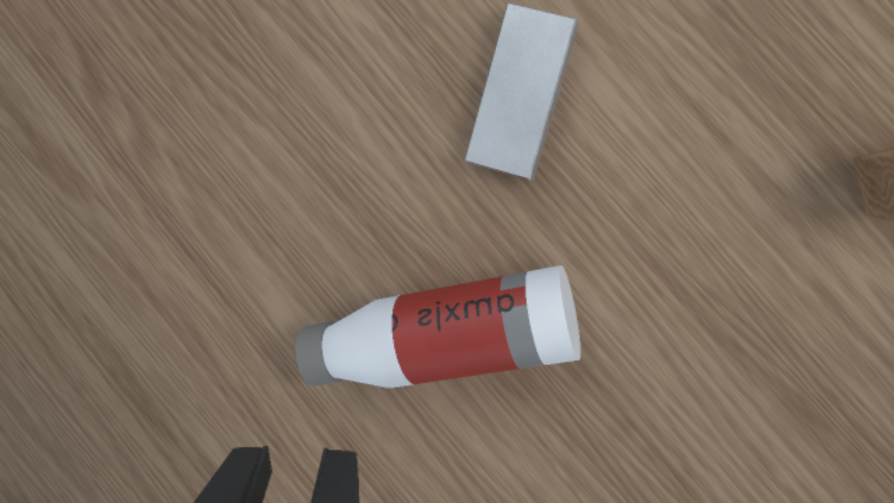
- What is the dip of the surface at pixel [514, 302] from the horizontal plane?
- 33 degrees
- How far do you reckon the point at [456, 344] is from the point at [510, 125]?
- 4.0 inches
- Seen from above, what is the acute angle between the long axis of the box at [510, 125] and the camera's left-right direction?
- 74 degrees
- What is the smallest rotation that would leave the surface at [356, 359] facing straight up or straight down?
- 19 degrees
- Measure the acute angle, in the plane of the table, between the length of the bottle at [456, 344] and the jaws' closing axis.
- 14 degrees
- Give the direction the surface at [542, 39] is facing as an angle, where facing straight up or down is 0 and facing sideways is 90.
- 0 degrees
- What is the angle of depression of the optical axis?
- 74 degrees
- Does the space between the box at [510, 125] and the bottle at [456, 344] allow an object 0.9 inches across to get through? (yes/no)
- yes
